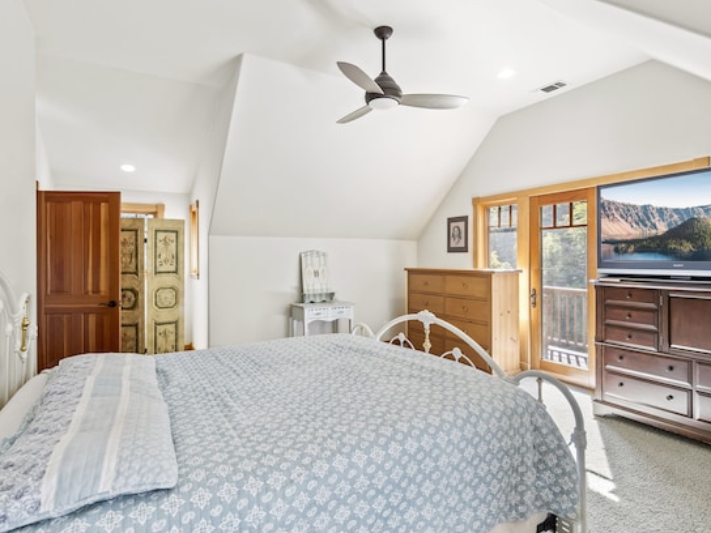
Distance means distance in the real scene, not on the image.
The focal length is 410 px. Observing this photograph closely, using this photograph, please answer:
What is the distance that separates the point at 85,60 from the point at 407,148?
124 inches

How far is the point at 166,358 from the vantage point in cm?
212

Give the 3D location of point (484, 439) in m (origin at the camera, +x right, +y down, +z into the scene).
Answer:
(0.44, 0.59, 1.41)

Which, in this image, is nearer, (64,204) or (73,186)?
(64,204)

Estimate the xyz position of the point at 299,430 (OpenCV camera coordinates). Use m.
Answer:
(-0.17, 0.51, 1.26)

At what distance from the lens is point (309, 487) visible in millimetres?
1088

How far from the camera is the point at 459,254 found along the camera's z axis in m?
5.28

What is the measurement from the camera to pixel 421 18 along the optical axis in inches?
110

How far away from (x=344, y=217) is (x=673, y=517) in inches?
159

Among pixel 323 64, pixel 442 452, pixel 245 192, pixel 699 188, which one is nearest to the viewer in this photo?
pixel 442 452

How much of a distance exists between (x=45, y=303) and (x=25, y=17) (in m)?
2.21

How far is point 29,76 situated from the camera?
2496 millimetres

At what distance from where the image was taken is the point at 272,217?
15.6 ft

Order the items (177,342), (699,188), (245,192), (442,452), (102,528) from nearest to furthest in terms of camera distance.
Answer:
(102,528) < (442,452) < (699,188) < (245,192) < (177,342)

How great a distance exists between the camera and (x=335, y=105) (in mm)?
3963

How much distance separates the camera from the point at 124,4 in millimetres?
2573

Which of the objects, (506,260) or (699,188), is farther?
(506,260)

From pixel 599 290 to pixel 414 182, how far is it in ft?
8.24

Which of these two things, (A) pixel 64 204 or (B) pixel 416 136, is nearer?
(A) pixel 64 204

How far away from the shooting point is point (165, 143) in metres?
4.68

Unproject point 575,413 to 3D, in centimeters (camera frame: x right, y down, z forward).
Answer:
(87, 58, 164)

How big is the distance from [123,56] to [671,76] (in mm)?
4417

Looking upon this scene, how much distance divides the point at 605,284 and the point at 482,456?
2.43 meters
